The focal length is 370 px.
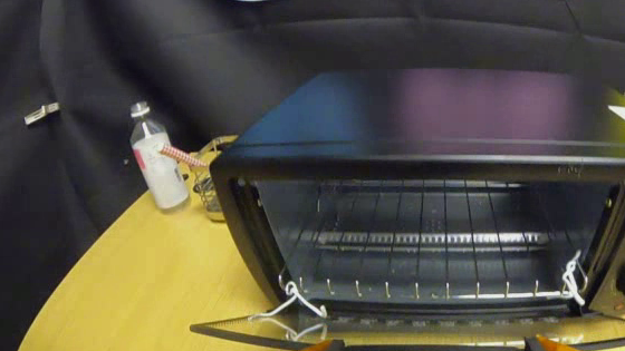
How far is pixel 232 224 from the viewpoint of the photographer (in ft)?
0.821

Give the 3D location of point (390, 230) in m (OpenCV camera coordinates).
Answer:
(0.076, 0.062, 0.352)

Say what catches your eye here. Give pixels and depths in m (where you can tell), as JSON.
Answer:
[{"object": "toaster oven door", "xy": [435, 332], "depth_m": 0.263}, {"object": "small clear bottle", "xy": [157, 168]}]

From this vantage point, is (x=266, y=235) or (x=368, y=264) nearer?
(x=266, y=235)

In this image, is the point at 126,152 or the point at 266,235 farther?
the point at 126,152

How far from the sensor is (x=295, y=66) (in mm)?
710

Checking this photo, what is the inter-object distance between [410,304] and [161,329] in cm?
26.1

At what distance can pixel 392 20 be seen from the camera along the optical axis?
62.0 centimetres

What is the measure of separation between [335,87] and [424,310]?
0.233 m

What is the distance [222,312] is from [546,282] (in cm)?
30.8

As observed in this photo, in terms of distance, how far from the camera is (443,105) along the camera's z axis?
0.803 feet

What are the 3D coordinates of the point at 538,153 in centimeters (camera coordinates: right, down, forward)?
(11.6, -1.5, 16.4)

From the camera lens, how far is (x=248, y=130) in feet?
0.842

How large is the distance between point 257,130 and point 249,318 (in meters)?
0.193

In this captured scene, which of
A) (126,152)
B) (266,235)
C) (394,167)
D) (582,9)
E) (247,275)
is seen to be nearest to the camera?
(394,167)

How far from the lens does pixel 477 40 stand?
1.951 feet

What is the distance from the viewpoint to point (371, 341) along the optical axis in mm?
273

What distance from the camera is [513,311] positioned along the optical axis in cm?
24.3
